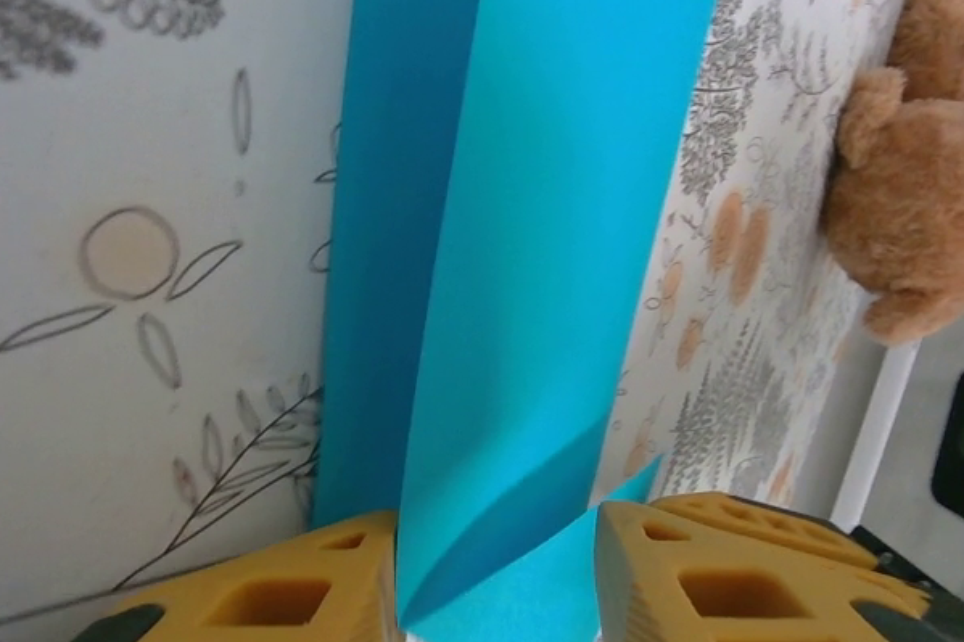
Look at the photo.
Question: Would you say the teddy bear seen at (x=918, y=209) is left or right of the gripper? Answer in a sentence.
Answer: For alignment with the teddy bear seen at (x=918, y=209), the direction of travel is right.

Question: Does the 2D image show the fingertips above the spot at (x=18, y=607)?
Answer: Yes.

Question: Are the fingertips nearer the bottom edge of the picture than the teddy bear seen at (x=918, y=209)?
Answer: Yes.

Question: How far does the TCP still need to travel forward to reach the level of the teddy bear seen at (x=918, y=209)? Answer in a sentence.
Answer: The approach depth from the fingertips to the teddy bear seen at (x=918, y=209) is about 0.213 metres.

